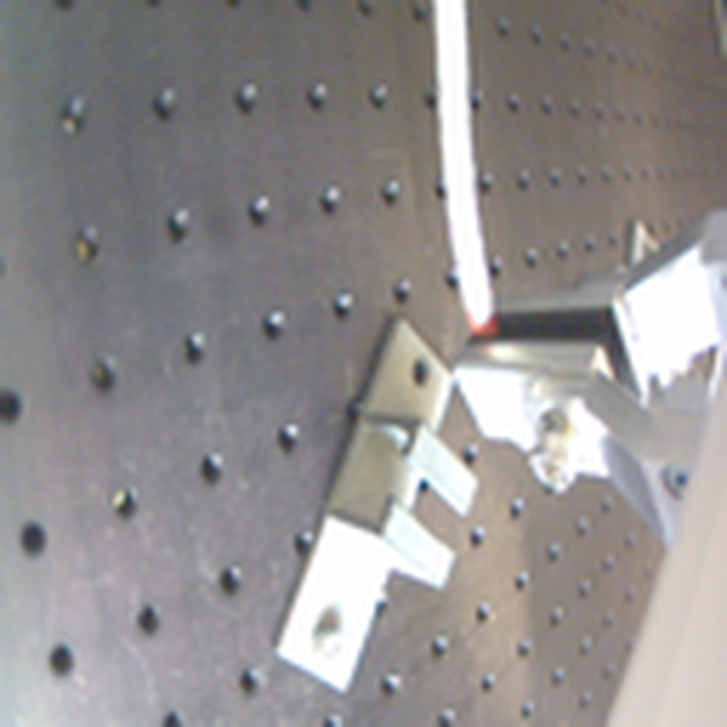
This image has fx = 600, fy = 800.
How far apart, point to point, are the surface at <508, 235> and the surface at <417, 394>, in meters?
0.071 meters

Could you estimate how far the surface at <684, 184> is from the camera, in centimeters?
35.3 centimeters

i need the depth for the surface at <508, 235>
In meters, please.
0.232 meters

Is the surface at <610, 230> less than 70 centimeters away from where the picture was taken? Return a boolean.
true

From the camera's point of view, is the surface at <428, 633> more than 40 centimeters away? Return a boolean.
false

